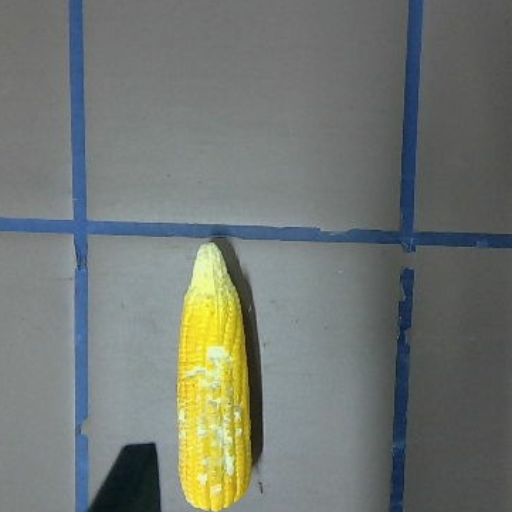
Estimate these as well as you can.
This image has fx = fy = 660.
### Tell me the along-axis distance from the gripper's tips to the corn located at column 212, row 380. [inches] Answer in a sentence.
The forward offset of the corn located at column 212, row 380 from the gripper's fingertips along the gripper's axis is 11.3 inches.

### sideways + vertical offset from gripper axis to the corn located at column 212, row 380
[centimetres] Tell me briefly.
Shift 7.6 centimetres to the left and 8.5 centimetres down.

